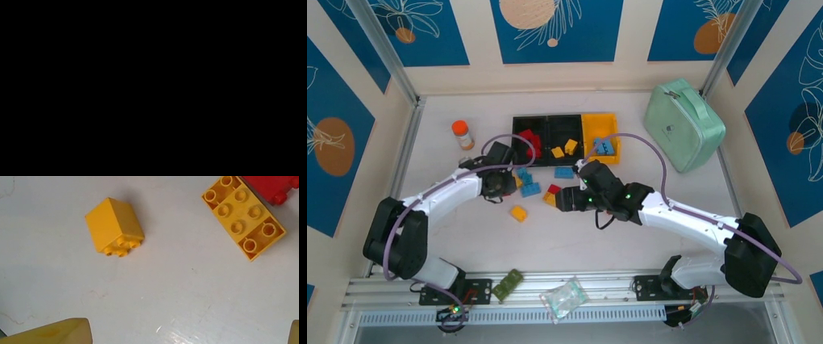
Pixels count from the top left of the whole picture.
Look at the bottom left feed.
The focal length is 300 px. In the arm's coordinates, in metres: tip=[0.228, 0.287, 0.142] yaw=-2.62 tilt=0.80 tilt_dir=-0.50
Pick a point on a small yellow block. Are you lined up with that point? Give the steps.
Small yellow block: pixel (114, 226)
Going straight down, the gripper lands at: (276, 307)
Gap right in the image ≈ -0.123 m
Gap up in the image ≈ 0.061 m
Image right, in the arm's axes = (cos(yaw), sin(yaw)) = (cos(-2.62), sin(-2.62)) = (-0.867, -0.498)
Image up, in the arm's axes = (-sin(yaw), cos(yaw)) = (0.498, -0.867)
Move = gap right × image right + gap up × image up = -0.123 × (-0.867, -0.498) + 0.061 × (0.498, -0.867) = (0.137, 0.008) m
Target = tip + move = (0.228, 0.287) + (0.137, 0.008) = (0.365, 0.295) m
Length of the move = √(0.137² + 0.008²) = 0.137 m
Lined up (within 0.02 m)? 0.137 ≥ 0.02, so no
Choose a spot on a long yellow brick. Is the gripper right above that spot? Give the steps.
Long yellow brick: pixel (242, 215)
Going straight down, the gripper lands at: (276, 307)
Gap right in the image ≈ -0.016 m
Gap up in the image ≈ 0.063 m
Image right, in the arm's axes = (cos(yaw), sin(yaw)) = (cos(-2.62), sin(-2.62)) = (-0.867, -0.498)
Image up, in the arm's axes = (-sin(yaw), cos(yaw)) = (0.498, -0.867)
Move = gap right × image right + gap up × image up = -0.016 × (-0.867, -0.498) + 0.063 × (0.498, -0.867) = (0.045, -0.047) m
Target = tip + move = (0.228, 0.287) + (0.045, -0.047) = (0.273, 0.240) m
Length of the move = √(0.045² + (-0.047)²) = 0.065 m
Lined up (within 0.02 m)? 0.065 ≥ 0.02, so no
